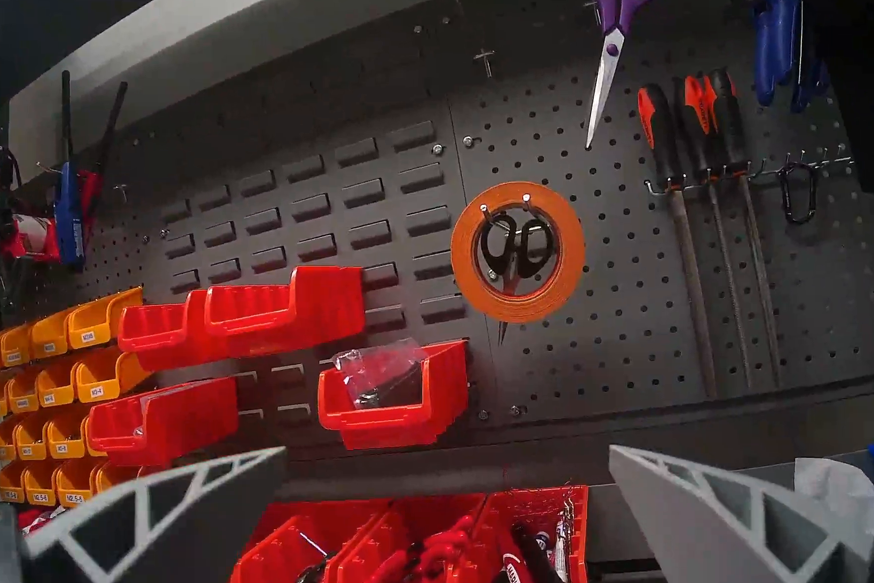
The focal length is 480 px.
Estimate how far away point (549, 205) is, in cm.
39.1
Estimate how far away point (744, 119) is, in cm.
45.0
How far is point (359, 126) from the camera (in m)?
0.57
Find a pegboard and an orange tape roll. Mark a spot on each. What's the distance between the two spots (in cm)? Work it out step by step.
Pegboard: pixel (330, 155), depth ≈ 57.9 cm
Orange tape roll: pixel (533, 305), depth ≈ 40.8 cm
Difference across the image ≈ 28.8 cm
Depth difference = 57.9 − 40.8 = 17.1 cm
Straight-line distance = √(difference across the image² + depth difference²) = √(28.8² + 17.1²) = 33.5 cm
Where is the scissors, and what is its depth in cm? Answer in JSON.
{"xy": [617, 4], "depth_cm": 40.1}
